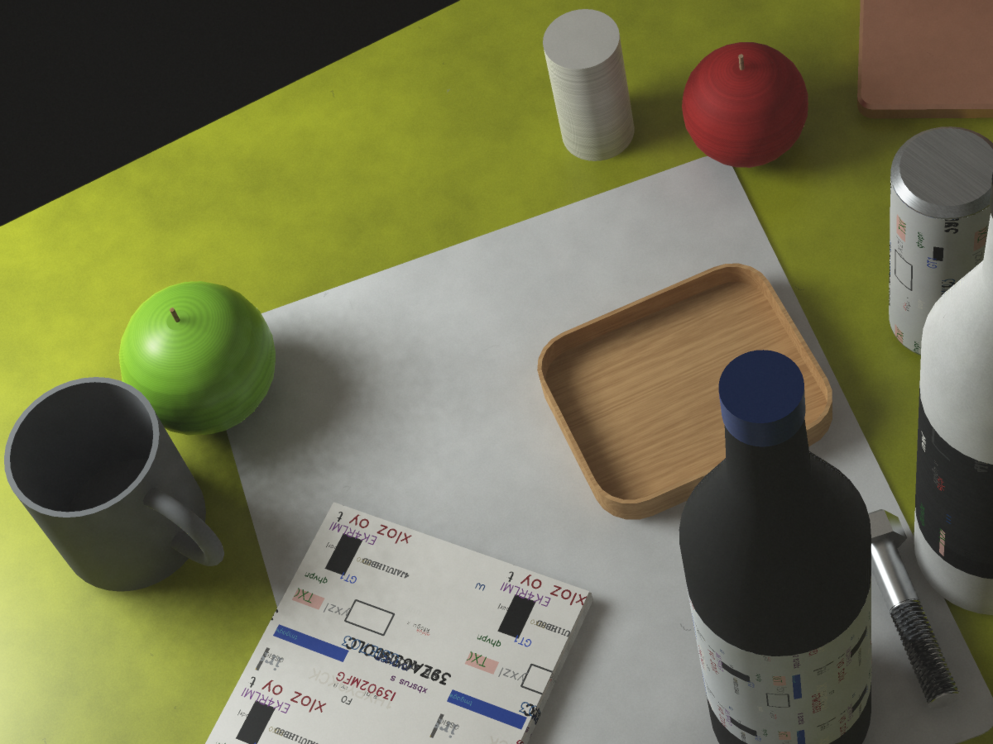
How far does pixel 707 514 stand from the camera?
0.804m

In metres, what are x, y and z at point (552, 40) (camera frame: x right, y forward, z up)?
(0.030, 1.114, 0.178)

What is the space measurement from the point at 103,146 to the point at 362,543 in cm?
152.0

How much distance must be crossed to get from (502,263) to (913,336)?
0.751 feet

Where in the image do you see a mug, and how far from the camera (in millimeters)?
(94,465), 1103 millimeters

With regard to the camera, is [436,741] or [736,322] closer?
[436,741]

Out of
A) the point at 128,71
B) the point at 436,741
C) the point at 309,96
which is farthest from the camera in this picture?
the point at 128,71

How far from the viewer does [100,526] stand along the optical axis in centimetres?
101.3

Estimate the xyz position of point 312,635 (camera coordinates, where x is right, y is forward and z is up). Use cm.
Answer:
(-9.2, 103.3, -13.1)

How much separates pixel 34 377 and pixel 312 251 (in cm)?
16.9

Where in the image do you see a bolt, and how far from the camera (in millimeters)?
[909, 611], 979 millimeters

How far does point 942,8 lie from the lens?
117.3cm

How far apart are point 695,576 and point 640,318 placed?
306mm

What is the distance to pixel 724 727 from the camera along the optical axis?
3.098ft

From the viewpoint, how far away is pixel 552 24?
1120mm

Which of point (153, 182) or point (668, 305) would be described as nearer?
point (668, 305)

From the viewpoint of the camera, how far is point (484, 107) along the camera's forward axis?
120.2cm

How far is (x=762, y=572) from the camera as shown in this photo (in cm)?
79.5

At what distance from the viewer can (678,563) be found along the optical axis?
1.032 meters
